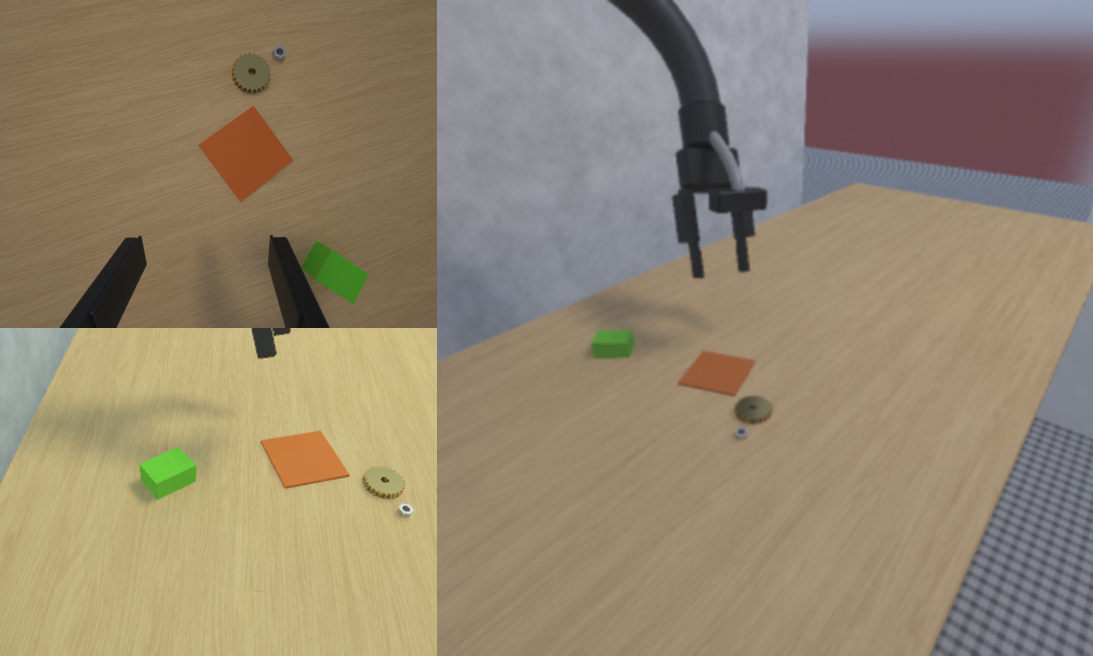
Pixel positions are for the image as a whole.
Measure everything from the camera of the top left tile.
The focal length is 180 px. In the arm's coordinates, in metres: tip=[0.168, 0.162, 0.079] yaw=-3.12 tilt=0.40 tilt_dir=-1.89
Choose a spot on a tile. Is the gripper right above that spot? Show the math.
Tile: pixel (246, 153)
Going straight down, the gripper lands at: (202, 209)
Error right in the picture: about 0.048 m
Error up in the picture: about 0.059 m
Picture right, in the arm's axes = (cos(yaw), sin(yaw)) = (cos(-3.12), sin(-3.12)) = (-1.000, -0.022)
Picture up, in the arm's axes = (-sin(yaw), cos(yaw)) = (0.022, -1.000)
Move = error right * picture right + error up * picture up = 0.048 * (-1.000, -0.022) + 0.059 * (0.022, -1.000) = (-0.047, -0.060) m
New position = tip + move = (0.168, 0.162) + (-0.047, -0.060) = (0.121, 0.102) m
Length of the move = sqrt((-0.047)^2 + (-0.060)^2) = 0.076 m
Lined up (within 0.02 m)? 0.076 >= 0.02, so no
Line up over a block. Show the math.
Block: pixel (334, 272)
Going straight down, the gripper lands at: (202, 209)
Error right in the picture: about 0.130 m
Error up in the picture: about -0.061 m
Picture right, in the arm's axes = (cos(yaw), sin(yaw)) = (cos(-3.12), sin(-3.12)) = (-1.000, -0.022)
Picture up, in the arm's axes = (-sin(yaw), cos(yaw)) = (0.022, -1.000)
Move = error right * picture right + error up * picture up = 0.130 * (-1.000, -0.022) + (-0.061) * (0.022, -1.000) = (-0.131, 0.058) m
New position = tip + move = (0.168, 0.162) + (-0.131, 0.058) = (0.037, 0.220) m
Length of the move = sqrt((-0.131)^2 + 0.058^2) = 0.143 m
Lined up to begin with (within 0.02 m)? 0.143 >= 0.02, so no
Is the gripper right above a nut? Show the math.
Nut: pixel (279, 50)
Going straight down, the gripper lands at: (202, 209)
Error right in the picture: about 0.090 m
Error up in the picture: about 0.178 m
Picture right, in the arm's axes = (cos(yaw), sin(yaw)) = (cos(-3.12), sin(-3.12)) = (-1.000, -0.022)
Picture up, in the arm's axes = (-sin(yaw), cos(yaw)) = (0.022, -1.000)
Move = error right * picture right + error up * picture up = 0.090 * (-1.000, -0.022) + 0.178 * (0.022, -1.000) = (-0.086, -0.180) m
New position = tip + move = (0.168, 0.162) + (-0.086, -0.180) = (0.082, -0.018) m
Length of the move = sqrt((-0.086)^2 + (-0.180)^2) = 0.199 m
Lined up (within 0.02 m)? 0.199 >= 0.02, so no
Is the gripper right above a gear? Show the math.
Gear: pixel (253, 67)
Going straight down, the gripper lands at: (202, 209)
Error right in the picture: about 0.057 m
Error up in the picture: about 0.154 m
Picture right, in the arm's axes = (cos(yaw), sin(yaw)) = (cos(-3.12), sin(-3.12)) = (-1.000, -0.022)
Picture up, in the arm's axes = (-sin(yaw), cos(yaw)) = (0.022, -1.000)
Move = error right * picture right + error up * picture up = 0.057 * (-1.000, -0.022) + 0.154 * (0.022, -1.000) = (-0.054, -0.155) m
New position = tip + move = (0.168, 0.162) + (-0.054, -0.155) = (0.114, 0.007) m
Length of the move = sqrt((-0.054)^2 + (-0.155)^2) = 0.164 m
Lined up (within 0.02 m)? 0.164 >= 0.02, so no
